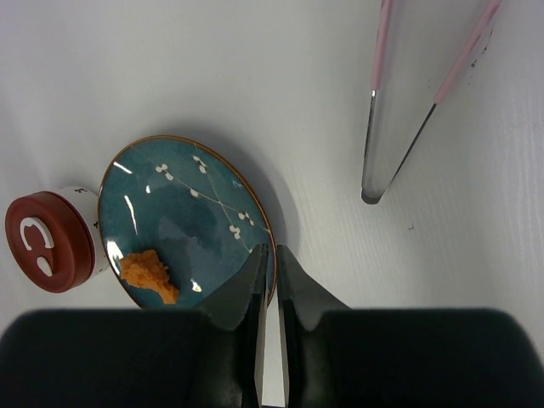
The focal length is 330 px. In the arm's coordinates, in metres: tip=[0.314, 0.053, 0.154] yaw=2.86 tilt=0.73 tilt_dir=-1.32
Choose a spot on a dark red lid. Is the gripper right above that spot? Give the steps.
Dark red lid: at (57, 248)
Where the gripper would land: (344, 189)
Error right in the image: about -0.293 m
Error up in the image: about -0.073 m
Image right, in the arm's axes = (cos(yaw), sin(yaw)) = (cos(2.86), sin(2.86)) = (-0.961, 0.278)
Image up, in the arm's axes = (-sin(yaw), cos(yaw)) = (-0.278, -0.961)
Move = error right * image right + error up * image up = -0.293 * (-0.961, 0.278) + (-0.073) * (-0.278, -0.961) = (0.302, -0.011) m
Goal = tip + move = (0.314, 0.053) + (0.302, -0.011) = (0.616, 0.042) m
Distance to move = sqrt(0.302^2 + (-0.011)^2) = 0.302 m
Lined up (within 0.02 m)? 0.302 >= 0.02, so no
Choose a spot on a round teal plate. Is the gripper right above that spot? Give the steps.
Round teal plate: at (172, 199)
Where the gripper would land: (344, 189)
Error right in the image: about -0.174 m
Error up in the image: about -0.021 m
Image right, in the arm's axes = (cos(yaw), sin(yaw)) = (cos(2.86), sin(2.86)) = (-0.961, 0.278)
Image up, in the arm's axes = (-sin(yaw), cos(yaw)) = (-0.278, -0.961)
Move = error right * image right + error up * image up = -0.174 * (-0.961, 0.278) + (-0.021) * (-0.278, -0.961) = (0.173, -0.028) m
Goal = tip + move = (0.314, 0.053) + (0.173, -0.028) = (0.487, 0.025) m
Distance to move = sqrt(0.173^2 + (-0.028)^2) = 0.175 m
Lined up (within 0.02 m)? 0.175 >= 0.02, so no
